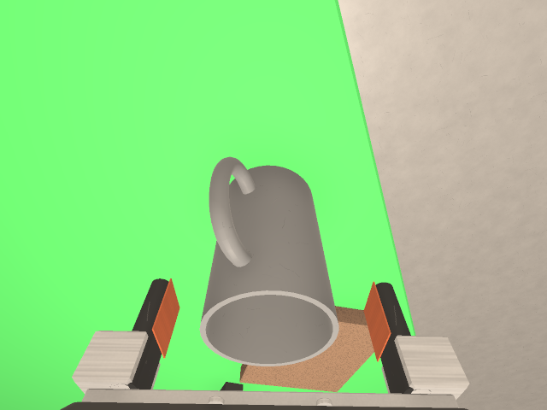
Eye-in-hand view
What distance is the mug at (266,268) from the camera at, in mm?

Roughly 146mm

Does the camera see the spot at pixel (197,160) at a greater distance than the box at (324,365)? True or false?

False

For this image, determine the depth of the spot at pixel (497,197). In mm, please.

Roughly 1095mm

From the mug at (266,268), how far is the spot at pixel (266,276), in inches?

Roughly 0.2in

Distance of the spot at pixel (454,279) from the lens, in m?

Roughly 1.372m

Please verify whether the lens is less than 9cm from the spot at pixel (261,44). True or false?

False

